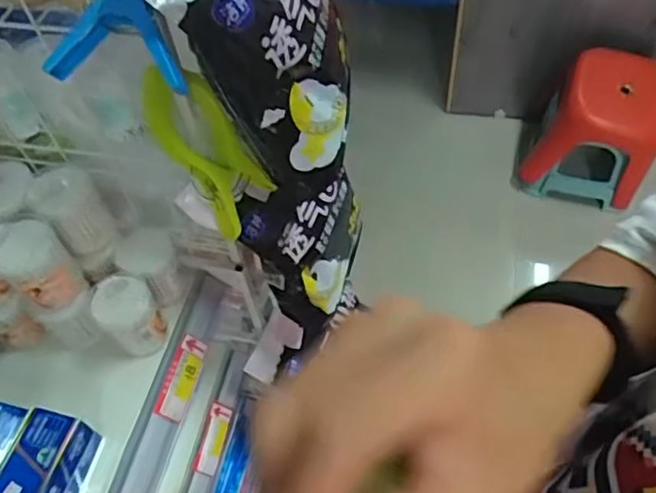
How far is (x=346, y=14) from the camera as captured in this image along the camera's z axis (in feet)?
6.582

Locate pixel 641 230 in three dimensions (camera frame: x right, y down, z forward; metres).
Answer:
(0.192, -0.010, 0.363)

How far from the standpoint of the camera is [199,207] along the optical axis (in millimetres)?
524

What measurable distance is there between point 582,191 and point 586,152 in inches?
6.28

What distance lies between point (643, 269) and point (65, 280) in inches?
18.57

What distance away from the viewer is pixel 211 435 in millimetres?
765

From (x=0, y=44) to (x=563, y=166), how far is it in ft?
5.378

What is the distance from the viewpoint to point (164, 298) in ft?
2.058

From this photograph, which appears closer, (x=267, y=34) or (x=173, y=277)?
(x=267, y=34)

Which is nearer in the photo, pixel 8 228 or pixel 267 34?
pixel 267 34

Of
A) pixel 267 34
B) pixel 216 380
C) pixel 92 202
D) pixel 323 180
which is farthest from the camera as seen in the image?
pixel 216 380

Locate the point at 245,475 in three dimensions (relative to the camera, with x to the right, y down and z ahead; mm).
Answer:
(-136, 375, 971)

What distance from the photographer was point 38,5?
0.455m

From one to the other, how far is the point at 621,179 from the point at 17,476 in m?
1.828

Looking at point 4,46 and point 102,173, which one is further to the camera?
point 102,173

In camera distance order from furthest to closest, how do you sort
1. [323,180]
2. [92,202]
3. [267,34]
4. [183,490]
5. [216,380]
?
[216,380] → [183,490] → [92,202] → [323,180] → [267,34]

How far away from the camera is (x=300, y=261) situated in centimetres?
59.8

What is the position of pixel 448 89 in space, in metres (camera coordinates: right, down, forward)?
(0.467, -0.606, 2.290)

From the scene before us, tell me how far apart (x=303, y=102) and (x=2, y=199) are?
315 millimetres

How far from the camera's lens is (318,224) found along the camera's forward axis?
2.023 ft

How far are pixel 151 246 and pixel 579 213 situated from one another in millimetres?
2499

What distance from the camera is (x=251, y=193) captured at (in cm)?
56.8

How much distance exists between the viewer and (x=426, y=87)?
222.7 cm
